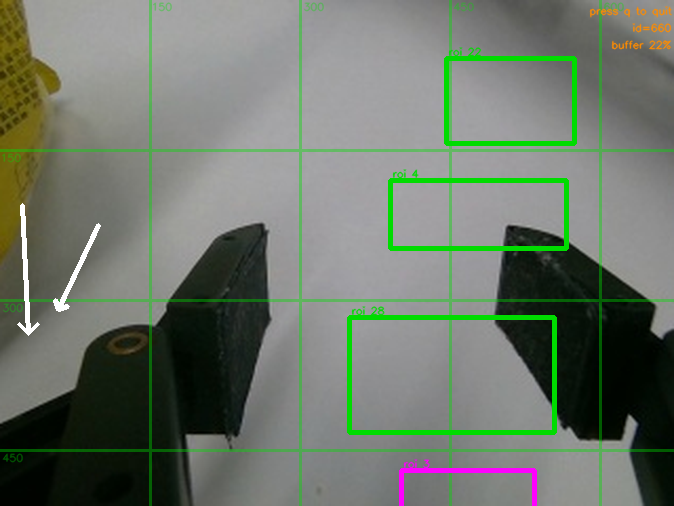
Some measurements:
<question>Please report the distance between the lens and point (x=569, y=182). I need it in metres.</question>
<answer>0.245 metres</answer>
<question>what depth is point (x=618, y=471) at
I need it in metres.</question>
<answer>0.184 metres</answer>
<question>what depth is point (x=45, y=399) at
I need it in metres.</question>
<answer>0.135 metres</answer>
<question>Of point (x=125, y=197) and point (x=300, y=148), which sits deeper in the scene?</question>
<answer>point (x=300, y=148)</answer>
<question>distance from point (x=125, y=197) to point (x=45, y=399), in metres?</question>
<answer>0.073 metres</answer>
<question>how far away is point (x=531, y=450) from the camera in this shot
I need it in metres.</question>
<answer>0.177 metres</answer>
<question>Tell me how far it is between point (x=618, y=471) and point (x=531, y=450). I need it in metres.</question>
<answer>0.041 metres</answer>
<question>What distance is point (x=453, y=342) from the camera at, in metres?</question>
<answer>0.185 metres</answer>
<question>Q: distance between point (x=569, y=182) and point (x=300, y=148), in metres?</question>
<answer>0.149 metres</answer>
